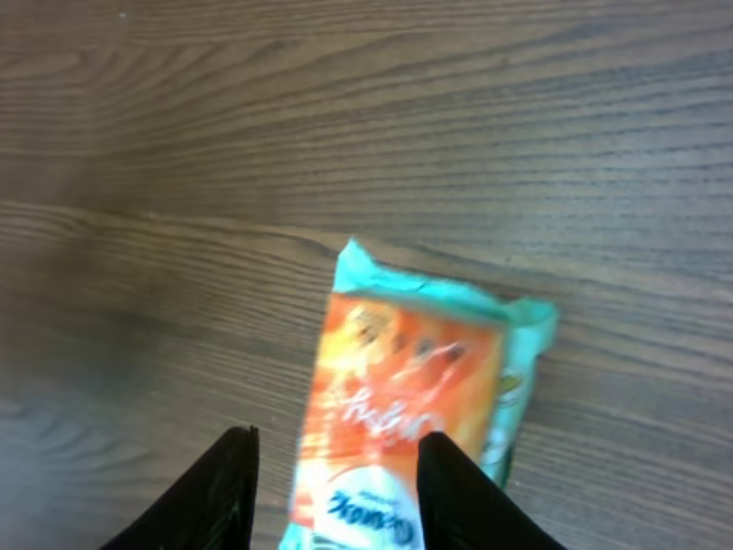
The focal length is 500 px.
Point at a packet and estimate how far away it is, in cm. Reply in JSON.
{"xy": [431, 349], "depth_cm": 13.7}
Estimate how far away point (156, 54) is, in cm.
35.8
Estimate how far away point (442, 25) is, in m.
0.277
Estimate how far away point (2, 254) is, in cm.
41.2
